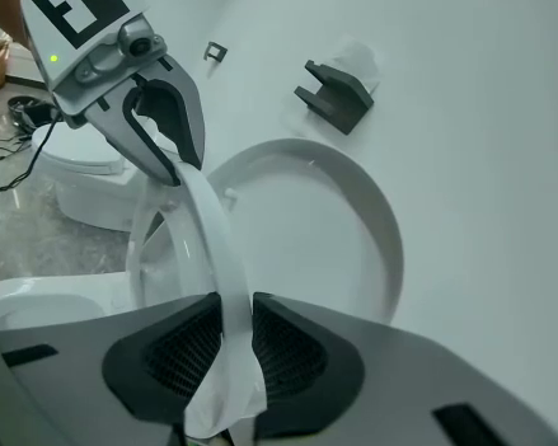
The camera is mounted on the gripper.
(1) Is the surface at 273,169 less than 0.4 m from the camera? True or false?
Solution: True
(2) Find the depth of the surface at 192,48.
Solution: I'd say 141.3 cm.
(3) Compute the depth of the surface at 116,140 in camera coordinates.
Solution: 10.8 cm or so.
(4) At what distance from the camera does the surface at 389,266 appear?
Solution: 19.1 cm from the camera.
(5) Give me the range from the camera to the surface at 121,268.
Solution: Somewhere near 72.0 cm.
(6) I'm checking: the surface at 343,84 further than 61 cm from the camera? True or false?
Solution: False
